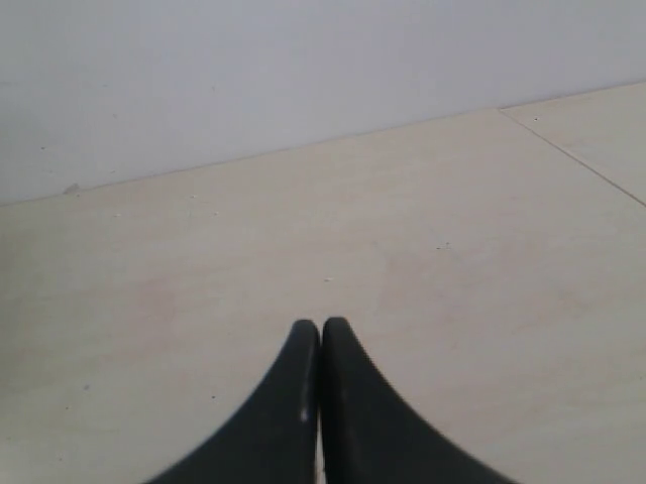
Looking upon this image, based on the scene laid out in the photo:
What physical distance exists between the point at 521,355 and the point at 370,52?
0.44 m

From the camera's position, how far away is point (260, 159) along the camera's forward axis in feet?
2.24

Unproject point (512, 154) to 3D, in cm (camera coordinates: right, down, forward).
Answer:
(22.8, -7.7, 60.0)

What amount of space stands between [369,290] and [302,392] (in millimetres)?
345

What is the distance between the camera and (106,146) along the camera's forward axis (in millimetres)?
648

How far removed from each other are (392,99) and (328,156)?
0.12 meters

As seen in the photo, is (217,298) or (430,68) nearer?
(217,298)

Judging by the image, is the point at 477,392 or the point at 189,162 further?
the point at 189,162

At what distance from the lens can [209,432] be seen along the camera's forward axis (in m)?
0.33

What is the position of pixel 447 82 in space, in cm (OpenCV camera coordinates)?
(17.5, -19.1, 69.5)

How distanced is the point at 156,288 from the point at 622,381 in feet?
1.23

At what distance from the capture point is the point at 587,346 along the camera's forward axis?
34.6cm

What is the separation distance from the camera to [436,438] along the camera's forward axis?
71 millimetres

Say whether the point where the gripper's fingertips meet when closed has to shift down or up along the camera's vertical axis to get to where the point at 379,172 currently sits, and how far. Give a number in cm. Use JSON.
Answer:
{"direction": "up", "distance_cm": 8.8}

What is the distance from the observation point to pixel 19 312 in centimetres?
46.1

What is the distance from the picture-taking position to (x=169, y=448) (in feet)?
1.05

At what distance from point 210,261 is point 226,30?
0.953 feet

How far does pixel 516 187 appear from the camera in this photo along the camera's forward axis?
1.759ft

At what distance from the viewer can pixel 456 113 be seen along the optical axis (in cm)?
72.4

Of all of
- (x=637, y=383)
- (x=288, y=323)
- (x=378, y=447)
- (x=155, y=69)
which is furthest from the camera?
(x=155, y=69)

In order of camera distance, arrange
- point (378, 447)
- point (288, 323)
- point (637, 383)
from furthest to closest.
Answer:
1. point (288, 323)
2. point (637, 383)
3. point (378, 447)

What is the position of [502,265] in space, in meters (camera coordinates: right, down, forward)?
(0.155, 0.040, 0.429)

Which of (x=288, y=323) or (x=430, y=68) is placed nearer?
(x=288, y=323)

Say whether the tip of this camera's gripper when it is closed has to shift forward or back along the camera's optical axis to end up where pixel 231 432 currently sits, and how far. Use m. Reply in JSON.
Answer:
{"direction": "back", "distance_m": 0.049}

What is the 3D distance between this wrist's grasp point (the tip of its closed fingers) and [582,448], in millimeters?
243

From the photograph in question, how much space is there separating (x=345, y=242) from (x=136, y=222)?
0.26m

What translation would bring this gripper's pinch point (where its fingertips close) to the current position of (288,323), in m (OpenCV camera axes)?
(-0.027, 0.052, 0.282)
